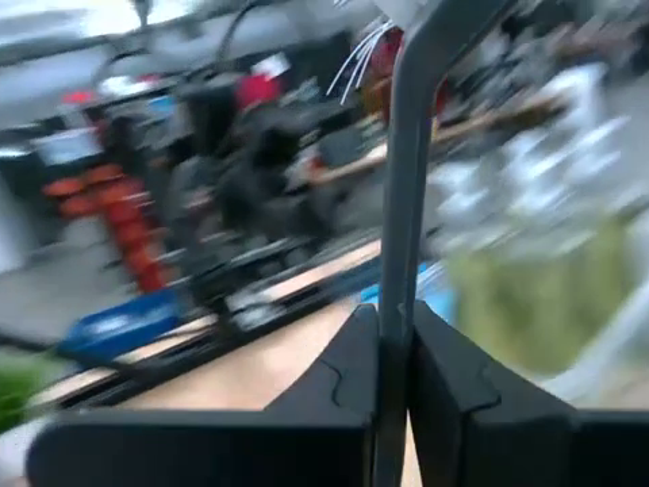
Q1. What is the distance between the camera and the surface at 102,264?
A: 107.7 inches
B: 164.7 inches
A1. A

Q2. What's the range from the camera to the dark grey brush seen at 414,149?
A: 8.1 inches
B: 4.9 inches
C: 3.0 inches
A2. C

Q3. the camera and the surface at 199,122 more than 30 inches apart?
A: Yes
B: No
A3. B

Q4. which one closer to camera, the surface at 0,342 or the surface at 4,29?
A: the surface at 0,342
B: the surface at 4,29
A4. A

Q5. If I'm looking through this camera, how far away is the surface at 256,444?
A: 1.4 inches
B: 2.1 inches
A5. A

